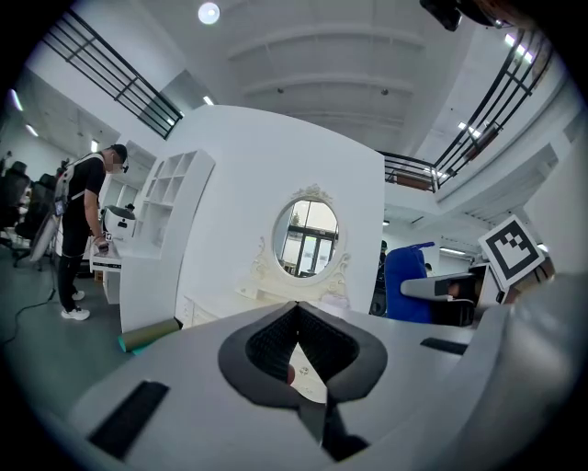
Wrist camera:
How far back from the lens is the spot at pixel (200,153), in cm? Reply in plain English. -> 113.9 centimeters from the camera.
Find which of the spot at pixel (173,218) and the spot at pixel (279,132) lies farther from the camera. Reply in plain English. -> My answer is the spot at pixel (279,132).
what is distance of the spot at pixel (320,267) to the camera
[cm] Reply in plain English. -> It's about 87.7 centimeters away.
